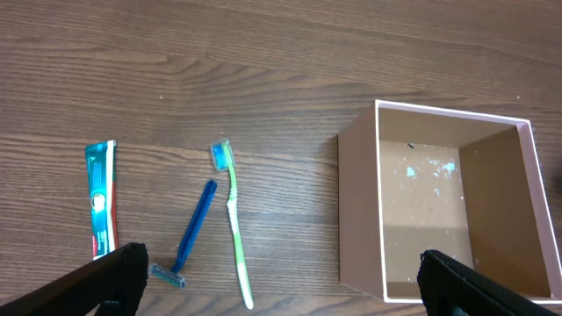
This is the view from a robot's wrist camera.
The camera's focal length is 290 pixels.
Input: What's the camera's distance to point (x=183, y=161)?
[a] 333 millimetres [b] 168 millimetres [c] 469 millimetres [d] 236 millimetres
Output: [a] 333 millimetres
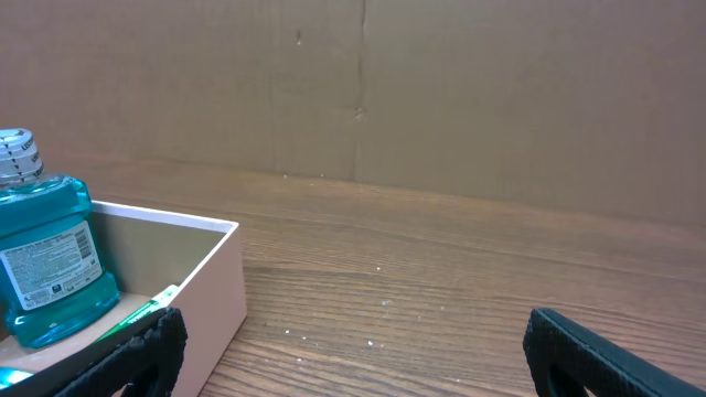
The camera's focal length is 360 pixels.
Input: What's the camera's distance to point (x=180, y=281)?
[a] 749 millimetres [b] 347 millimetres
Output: [b] 347 millimetres
